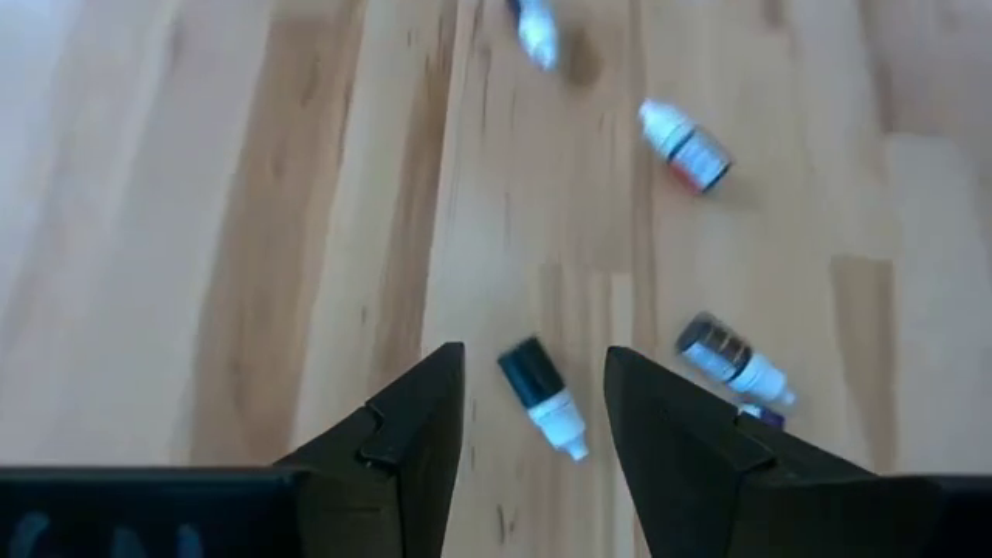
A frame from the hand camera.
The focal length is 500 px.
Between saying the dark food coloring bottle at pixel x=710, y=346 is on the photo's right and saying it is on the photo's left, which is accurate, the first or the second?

the first

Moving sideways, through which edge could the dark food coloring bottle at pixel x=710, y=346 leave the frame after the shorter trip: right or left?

right

